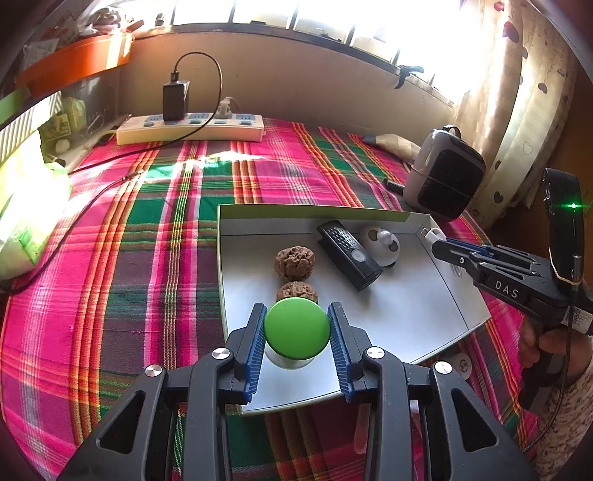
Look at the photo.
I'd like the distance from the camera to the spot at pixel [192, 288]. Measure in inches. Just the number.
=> 6
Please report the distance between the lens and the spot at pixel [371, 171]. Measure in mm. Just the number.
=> 370
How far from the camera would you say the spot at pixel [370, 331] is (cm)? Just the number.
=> 17
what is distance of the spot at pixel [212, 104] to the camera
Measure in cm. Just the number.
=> 42
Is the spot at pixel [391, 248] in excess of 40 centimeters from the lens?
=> no
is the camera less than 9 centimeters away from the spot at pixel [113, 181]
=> no
